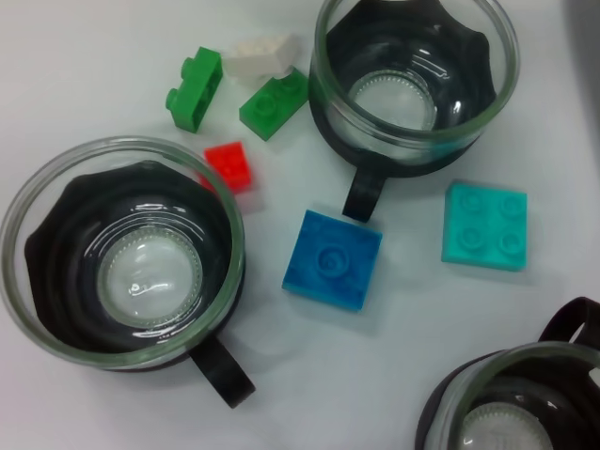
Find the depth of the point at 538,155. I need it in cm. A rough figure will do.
Around 26 cm.
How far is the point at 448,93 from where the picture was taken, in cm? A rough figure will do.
It's 25 cm away.
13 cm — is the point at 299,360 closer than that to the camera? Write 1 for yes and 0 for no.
0
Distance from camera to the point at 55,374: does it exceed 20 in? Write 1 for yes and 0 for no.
0
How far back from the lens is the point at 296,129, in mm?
253 mm, roughly.
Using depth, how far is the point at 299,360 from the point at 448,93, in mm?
130 mm
